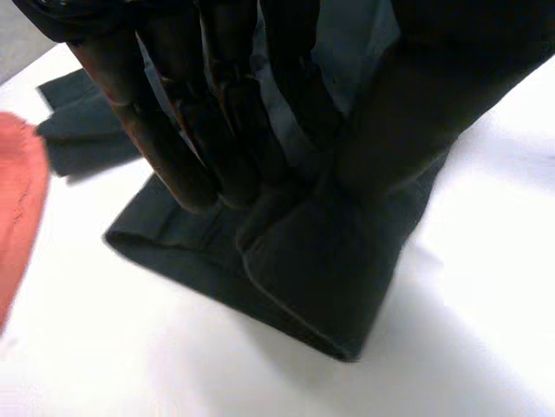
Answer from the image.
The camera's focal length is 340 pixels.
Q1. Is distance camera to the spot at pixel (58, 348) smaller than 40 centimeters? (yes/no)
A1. yes

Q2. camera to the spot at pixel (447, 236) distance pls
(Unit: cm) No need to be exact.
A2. 17 centimeters

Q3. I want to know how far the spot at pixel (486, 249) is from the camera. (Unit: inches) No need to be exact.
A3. 7 inches

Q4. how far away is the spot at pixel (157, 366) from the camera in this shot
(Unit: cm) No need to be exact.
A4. 18 centimeters

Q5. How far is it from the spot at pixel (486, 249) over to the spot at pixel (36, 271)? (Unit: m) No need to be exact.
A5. 0.29 meters

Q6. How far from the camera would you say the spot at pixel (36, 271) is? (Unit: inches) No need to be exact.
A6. 10 inches

